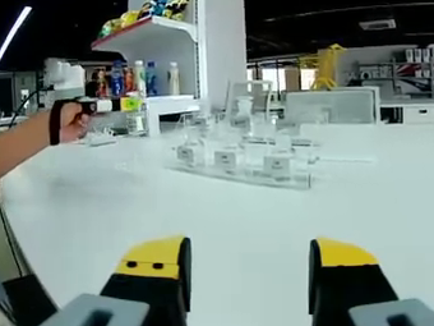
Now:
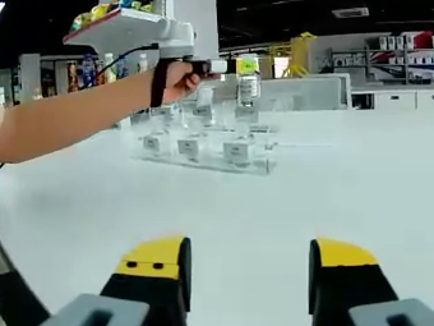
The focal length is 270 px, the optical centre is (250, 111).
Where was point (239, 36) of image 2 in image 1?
[266, 47]
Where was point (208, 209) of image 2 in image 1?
[251, 224]
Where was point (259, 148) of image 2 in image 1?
[301, 163]
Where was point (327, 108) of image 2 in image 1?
[355, 121]
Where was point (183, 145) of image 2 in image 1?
[219, 156]
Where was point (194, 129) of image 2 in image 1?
[231, 141]
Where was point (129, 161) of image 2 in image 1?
[162, 171]
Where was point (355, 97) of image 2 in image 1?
[383, 111]
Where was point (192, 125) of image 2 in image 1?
[229, 137]
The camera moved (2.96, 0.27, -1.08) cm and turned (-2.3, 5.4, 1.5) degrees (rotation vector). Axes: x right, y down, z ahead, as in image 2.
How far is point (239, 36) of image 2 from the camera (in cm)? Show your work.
Same point in image 1: (266, 47)
Lens distortion: small
With the camera's turn undone = (266, 47) rotated by (2.3, -5.4, -1.5) degrees = (239, 35)
Shift in y = 35 - 36 = -1 px, too small to triangulate
Depth: about 538.4 cm
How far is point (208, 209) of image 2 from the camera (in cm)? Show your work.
Same point in image 1: (251, 224)
Lens distortion: too large to triangulate
Depth: about 33.6 cm
